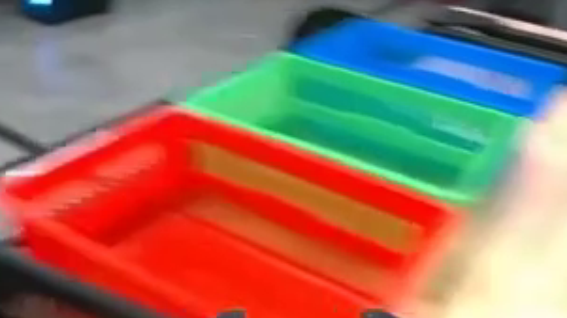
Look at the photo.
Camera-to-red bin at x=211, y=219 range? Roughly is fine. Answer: Roughly 31 centimetres
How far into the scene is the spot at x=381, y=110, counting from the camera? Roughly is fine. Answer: Roughly 38 centimetres
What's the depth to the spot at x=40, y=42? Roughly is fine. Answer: Roughly 314 centimetres
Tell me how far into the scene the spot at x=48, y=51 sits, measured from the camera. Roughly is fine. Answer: Roughly 302 centimetres
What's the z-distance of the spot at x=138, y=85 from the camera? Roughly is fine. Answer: Roughly 275 centimetres
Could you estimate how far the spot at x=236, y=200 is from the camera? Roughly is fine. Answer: Roughly 30 centimetres
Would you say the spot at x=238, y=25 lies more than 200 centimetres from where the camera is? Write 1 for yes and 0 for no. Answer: 1
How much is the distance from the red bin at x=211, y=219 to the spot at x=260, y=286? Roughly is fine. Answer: Roughly 5 centimetres
